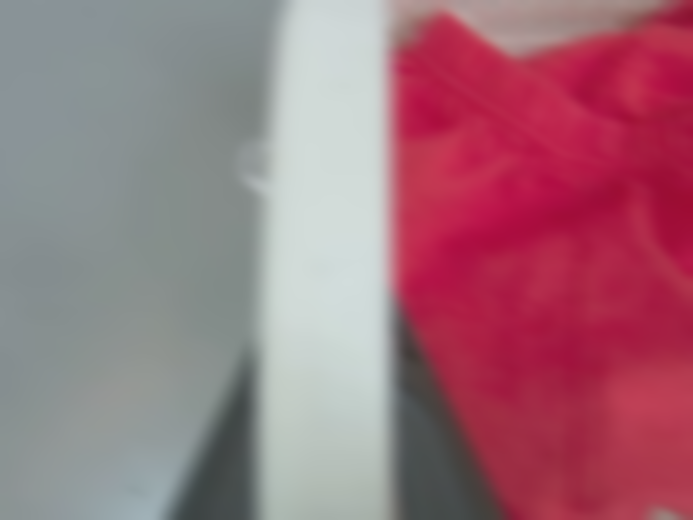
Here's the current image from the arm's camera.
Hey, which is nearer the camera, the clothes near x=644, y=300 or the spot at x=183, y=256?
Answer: I'd say the clothes near x=644, y=300.
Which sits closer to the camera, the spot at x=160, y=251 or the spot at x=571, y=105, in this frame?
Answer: Should be the spot at x=571, y=105.
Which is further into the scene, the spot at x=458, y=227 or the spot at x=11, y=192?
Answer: The spot at x=11, y=192, I'd say.
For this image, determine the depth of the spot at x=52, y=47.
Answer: Close to 17.2 cm.
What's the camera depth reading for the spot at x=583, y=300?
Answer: It's 12.3 cm away.
